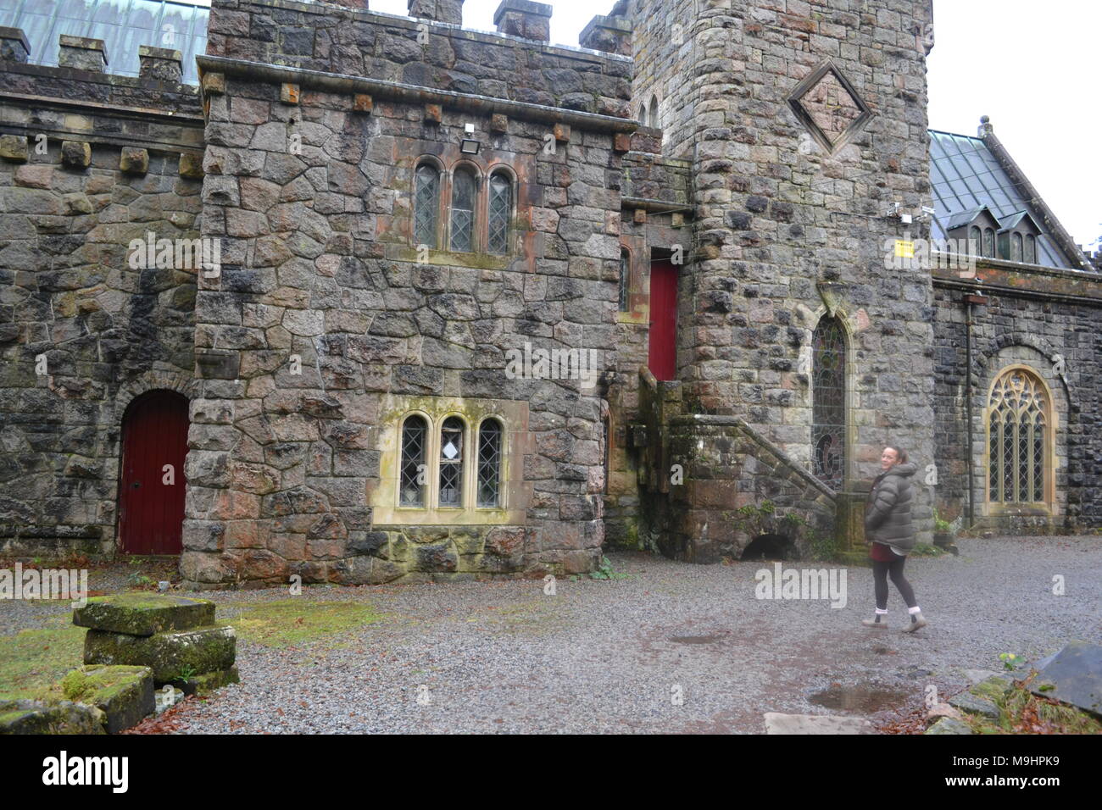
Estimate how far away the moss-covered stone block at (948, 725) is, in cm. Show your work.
Edge pixels: (924, 732), (972, 732)
Actual size ≈ 25.9 cm
Apparent size = 972 - 924 = 48 px
Focal length ≈ 820 px
Distance = focal length · actual size / apparent size = 820 · 25.9 / 48 = 442.5 cm
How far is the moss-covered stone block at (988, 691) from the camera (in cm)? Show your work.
Edge pixels: (969, 689), (1010, 689)
Actual size ≈ 26.0 cm
Apparent size = 1010 - 969 = 41 px
Distance = focal length · actual size / apparent size = 820 · 26.0 / 41 = 520.0 cm
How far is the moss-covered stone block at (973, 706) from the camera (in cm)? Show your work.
Edge pixels: (951, 697), (998, 713)
Actual size ≈ 29.2 cm
Apparent size = √((998 - 951)² + (713 - 697)²) = 50 px
Distance = focal length · actual size / apparent size = 820 · 29.2 / 50 = 478.9 cm
